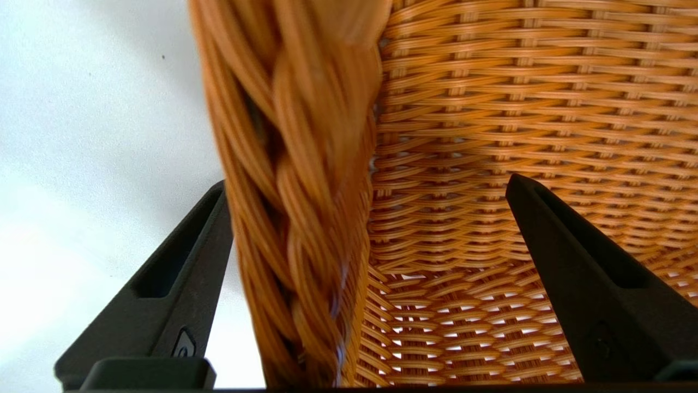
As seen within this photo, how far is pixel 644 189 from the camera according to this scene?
15.1 centimetres

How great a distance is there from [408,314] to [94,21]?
161 millimetres

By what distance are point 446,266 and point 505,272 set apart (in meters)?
0.028

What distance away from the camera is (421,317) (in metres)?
0.163

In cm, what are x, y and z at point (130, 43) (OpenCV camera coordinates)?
(-7.2, -5.1, 11.2)

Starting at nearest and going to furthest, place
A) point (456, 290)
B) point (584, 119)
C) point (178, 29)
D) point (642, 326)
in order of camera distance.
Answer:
1. point (642, 326)
2. point (178, 29)
3. point (584, 119)
4. point (456, 290)

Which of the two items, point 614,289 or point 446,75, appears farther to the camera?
point 446,75

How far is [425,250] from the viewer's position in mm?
160

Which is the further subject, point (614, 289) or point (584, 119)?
point (584, 119)

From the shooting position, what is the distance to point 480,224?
0.154 m

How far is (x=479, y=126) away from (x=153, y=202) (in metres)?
0.132

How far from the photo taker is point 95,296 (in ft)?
0.524

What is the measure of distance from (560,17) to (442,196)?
7.4 cm

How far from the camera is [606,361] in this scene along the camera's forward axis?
0.246 ft

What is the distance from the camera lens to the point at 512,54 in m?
0.121

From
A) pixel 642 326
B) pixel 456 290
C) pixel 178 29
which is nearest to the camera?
pixel 642 326

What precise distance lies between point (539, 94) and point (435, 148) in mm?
42

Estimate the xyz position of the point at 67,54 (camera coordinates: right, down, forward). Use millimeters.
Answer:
(-91, -47, 111)

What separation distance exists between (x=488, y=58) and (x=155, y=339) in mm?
125

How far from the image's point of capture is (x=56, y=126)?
121 millimetres

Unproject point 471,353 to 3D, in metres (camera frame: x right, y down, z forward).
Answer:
(0.052, 0.068, 0.157)

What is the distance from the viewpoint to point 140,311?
69mm

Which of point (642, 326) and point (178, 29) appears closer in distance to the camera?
point (642, 326)
